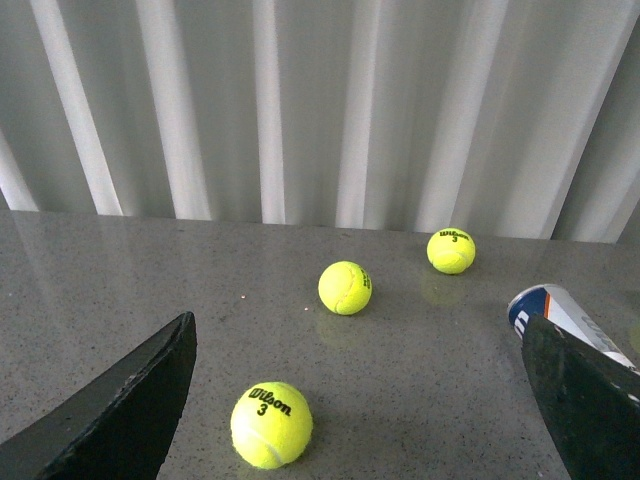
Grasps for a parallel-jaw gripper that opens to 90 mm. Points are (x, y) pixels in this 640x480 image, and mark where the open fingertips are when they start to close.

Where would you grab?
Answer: [[420, 249], [481, 258]]

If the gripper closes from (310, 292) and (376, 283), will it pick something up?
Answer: Yes

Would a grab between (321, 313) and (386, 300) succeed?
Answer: No

